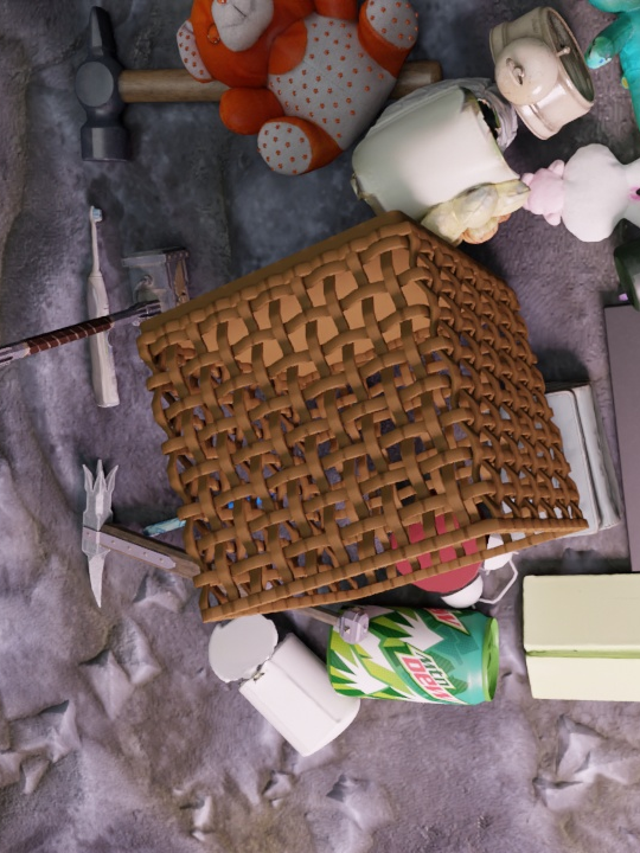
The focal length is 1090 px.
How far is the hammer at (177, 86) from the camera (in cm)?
91.7
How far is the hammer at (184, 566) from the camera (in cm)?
100.4
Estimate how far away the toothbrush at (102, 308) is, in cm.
101.1
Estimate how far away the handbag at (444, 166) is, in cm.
82.7
